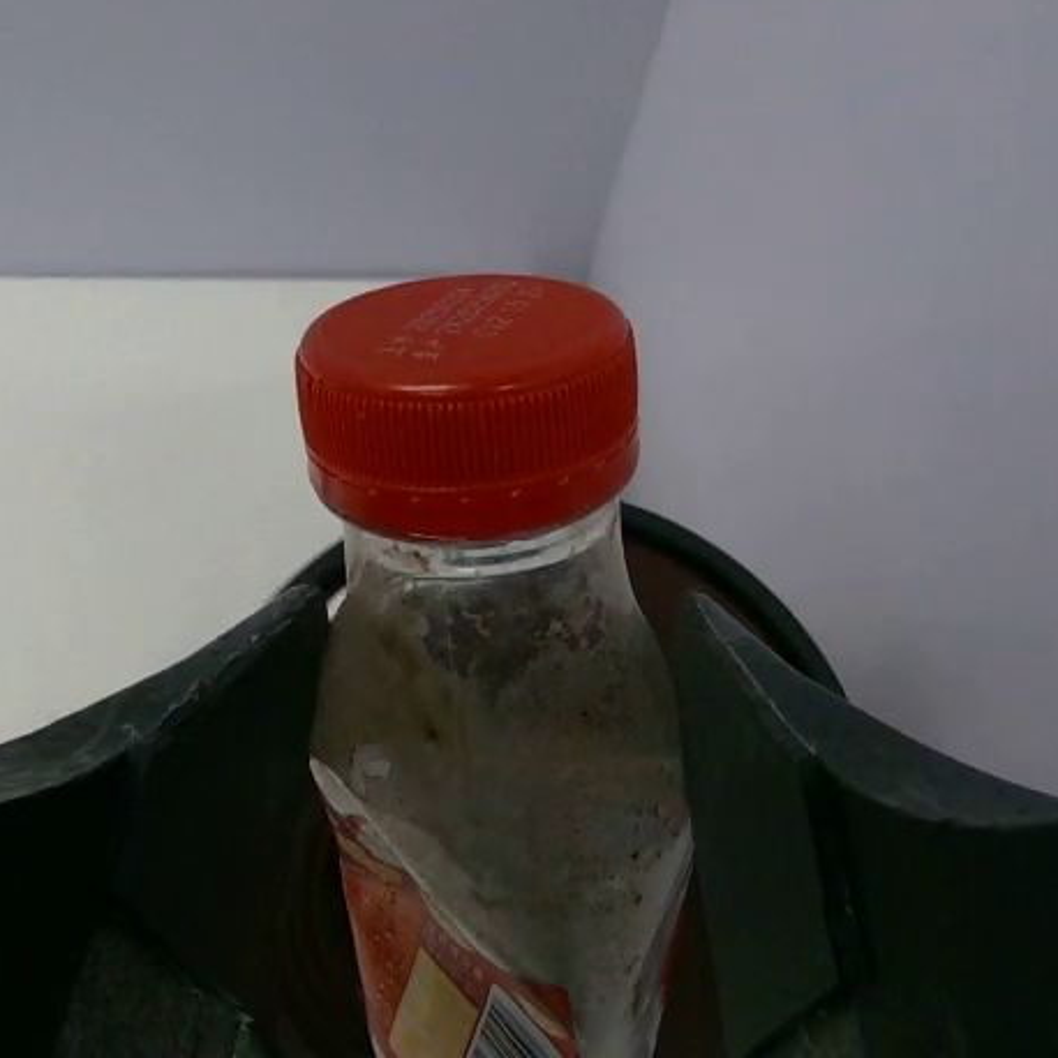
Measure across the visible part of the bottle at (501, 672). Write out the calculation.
Real size ≈ 4.9 cm
Endpoints: (319, 693), (661, 654)
Size in the image = sqrt((661 - 319)^2 + (693 - 654)^2) = 344 px
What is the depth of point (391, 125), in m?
0.53
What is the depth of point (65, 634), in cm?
48.6
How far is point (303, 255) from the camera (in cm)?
60.8
